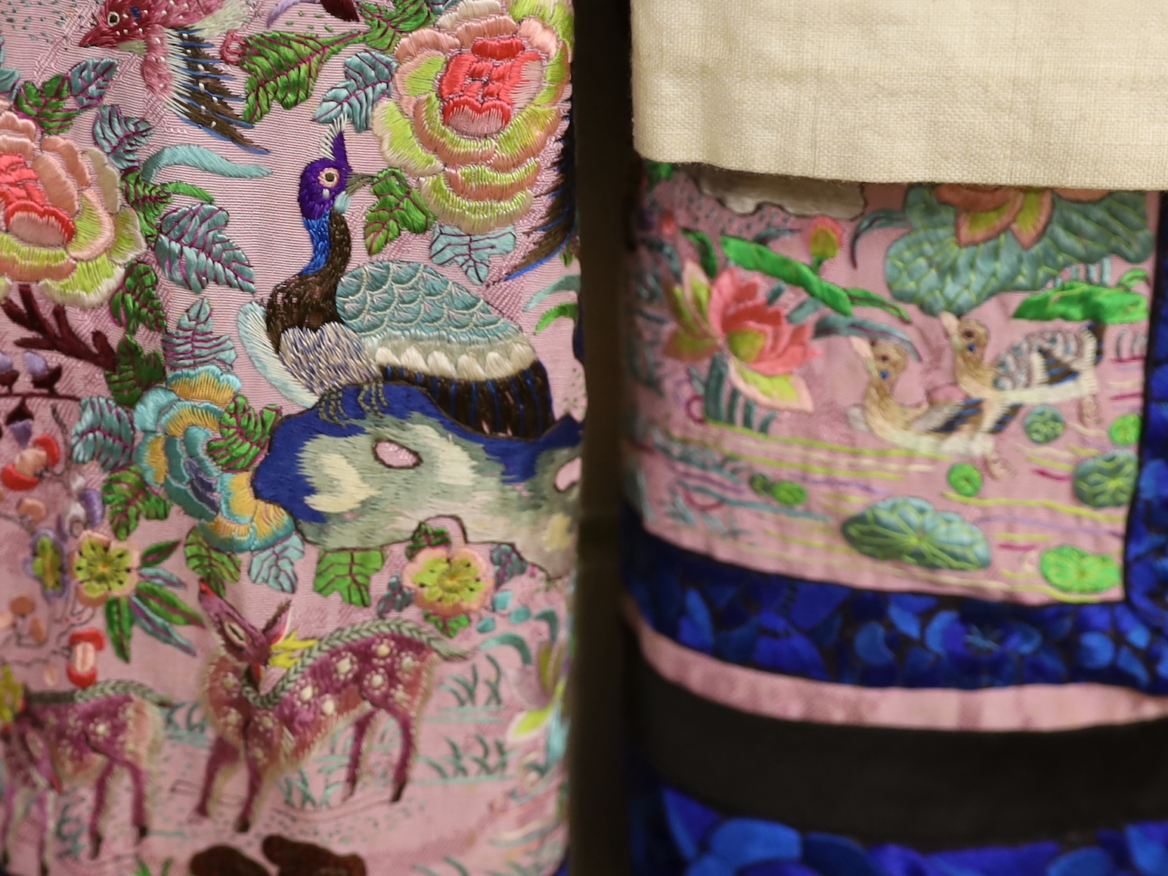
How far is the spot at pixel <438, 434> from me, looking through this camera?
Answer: Approximately 10.4 inches
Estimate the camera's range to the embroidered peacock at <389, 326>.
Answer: Approximately 10.2 inches
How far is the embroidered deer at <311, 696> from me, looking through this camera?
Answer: Approximately 10.9 inches
